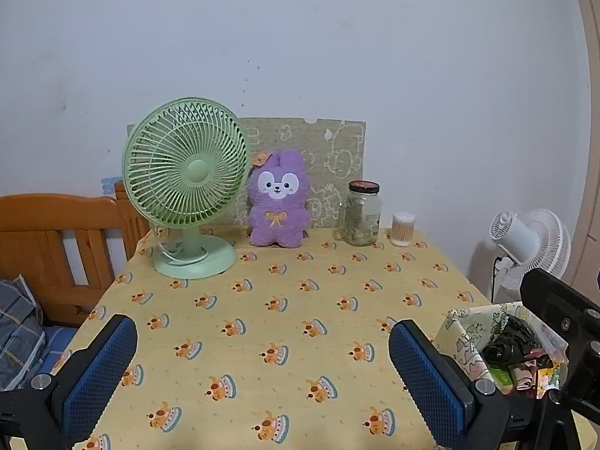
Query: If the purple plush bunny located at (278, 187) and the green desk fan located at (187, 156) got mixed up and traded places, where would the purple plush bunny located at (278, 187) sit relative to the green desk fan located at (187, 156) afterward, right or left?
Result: left
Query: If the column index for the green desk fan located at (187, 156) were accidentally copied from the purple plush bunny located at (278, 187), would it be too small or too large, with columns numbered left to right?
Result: too large
